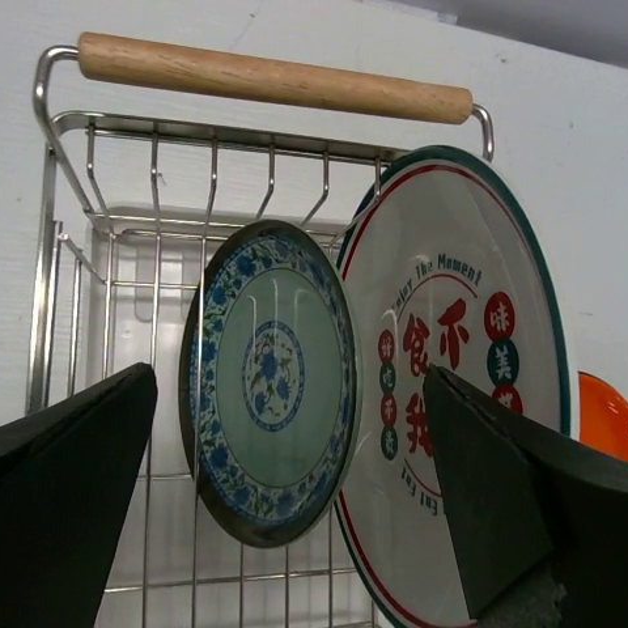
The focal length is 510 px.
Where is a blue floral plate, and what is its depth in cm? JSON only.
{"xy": [271, 327], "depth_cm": 25.5}
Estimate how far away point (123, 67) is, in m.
0.165
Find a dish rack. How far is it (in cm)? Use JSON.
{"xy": [271, 77], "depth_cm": 17.8}
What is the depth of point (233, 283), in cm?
28.0
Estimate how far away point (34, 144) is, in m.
0.328
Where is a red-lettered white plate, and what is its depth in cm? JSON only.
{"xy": [487, 262], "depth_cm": 18.7}
